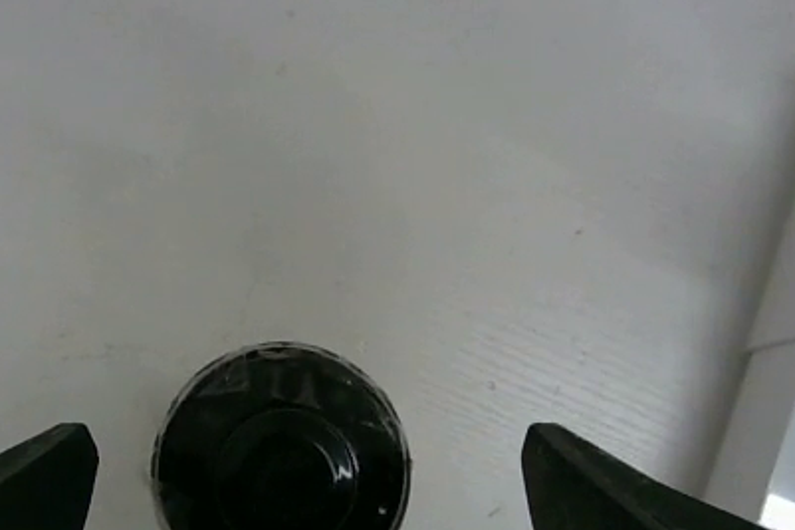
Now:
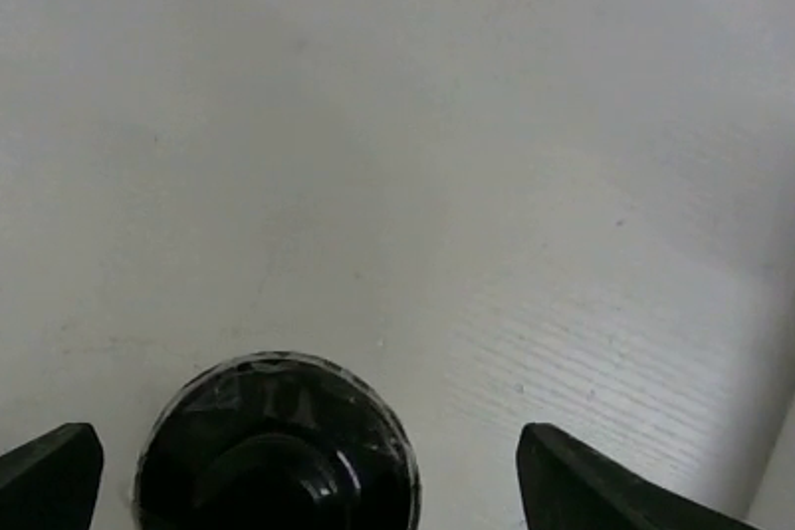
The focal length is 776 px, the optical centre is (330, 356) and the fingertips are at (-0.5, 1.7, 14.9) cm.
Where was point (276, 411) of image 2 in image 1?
[282, 394]
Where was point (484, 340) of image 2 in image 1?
[457, 341]
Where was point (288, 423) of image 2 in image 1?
[294, 404]
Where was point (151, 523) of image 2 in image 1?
[171, 497]
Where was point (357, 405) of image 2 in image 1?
[354, 388]
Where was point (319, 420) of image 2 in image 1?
[321, 401]
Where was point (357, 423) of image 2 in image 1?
[354, 404]
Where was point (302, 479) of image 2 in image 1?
[315, 442]
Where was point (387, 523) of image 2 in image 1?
[383, 492]
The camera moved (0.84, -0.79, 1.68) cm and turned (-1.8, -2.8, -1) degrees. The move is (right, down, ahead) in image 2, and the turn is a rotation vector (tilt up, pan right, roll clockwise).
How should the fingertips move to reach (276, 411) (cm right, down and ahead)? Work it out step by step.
Same point in image 1: (282, 394)
Lens distortion: small
Without the rotation = (282, 394) rotated by (1.8, 2.8, 1) degrees = (320, 369)
Parallax in x = 320 - 276 = 44 px
Pixels from centre = 320 - 330 = -10 px
Depth = (focal length × move right - pixels from centre × move ahead) / parallax = (776 × 0.84 - (-10) × 1.68) / 44 = (651.84 - (-16.8)) / 44 = 668.64 / 44 = 15.2 cm
Right of the camera = (x - centre x) × depth / focal length = (276 - 330) × 15.2 / 776 = -1.1 cm
Down from the camera = (y - centre y) × depth / focal length = (411 - 356) × 15.2 / 776 = 1.1 cm
Offset = (right, down, depth) - fingertips = (-1.1, 1.1, 15.2) - (-0.5, 1.7, 14.9) = (-0.6, -0.6, 0.3) cm
Would the fingertips close on that exact spot? maybe
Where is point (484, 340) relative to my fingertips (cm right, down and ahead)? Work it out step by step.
Same point in image 1: (457, 341)
Lens distortion: small
Without the rotation = (457, 341) rotated by (1.8, 2.8, 1) degrees = (497, 319)
Parallax in y = 319 - 340 = -21 px
Pixels from centre = 319 - 356 = -37 px
Depth = (focal length × move down - pixels from centre × move ahead) / parallax = (776 × (-0.79) - (-37) × 1.68) / (-21) = (-613.04 - (-62.16)) / (-21) = -550.88 / (-21) = 26.2 cm
Right of the camera = (x - centre x) × depth / focal length = (484 - 330) × 26.2 / 776 = 5.2 cm
Down from the camera = (y - centre y) × depth / focal length = (340 - 356) × 26.2 / 776 = -0.5 cm
Offset = (right, down, depth) - fingertips = (5.2, -0.5, 26.2) - (-0.5, 1.7, 14.9) = (5.7, -2.2, 11.3) cm
Would the fingertips close on that exact spot? no
